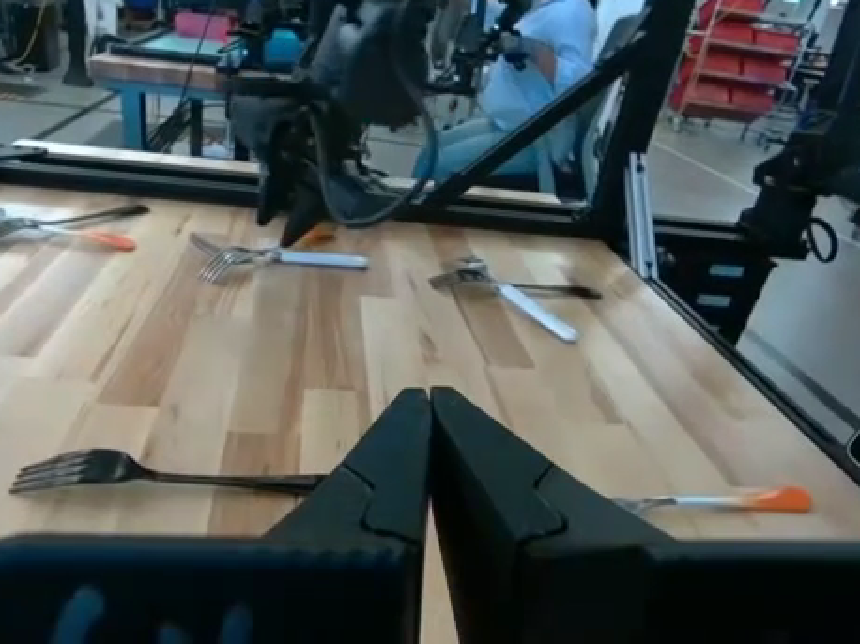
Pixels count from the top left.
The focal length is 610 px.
Alignment to the thin black fork seen at (92, 466), two components please: lateral and vertical. Report lengths in cm.
=> Shift 15.9 cm left and 12.8 cm down.
What's the distance from my viewpoint to the thin black fork seen at (92, 466)? Report lengths in cm.
=> Maybe 31.5 cm.
